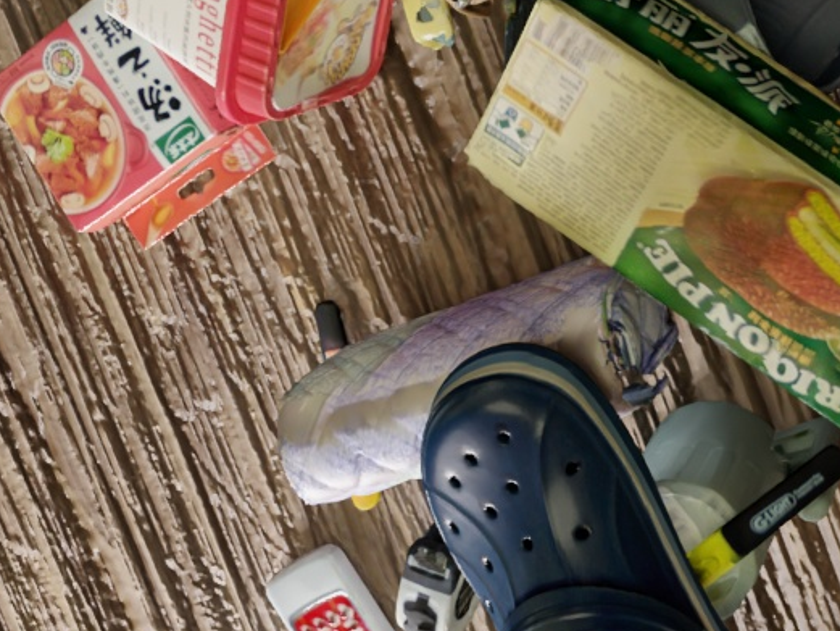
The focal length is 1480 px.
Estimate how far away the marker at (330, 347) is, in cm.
86.0
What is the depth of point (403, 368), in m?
0.729
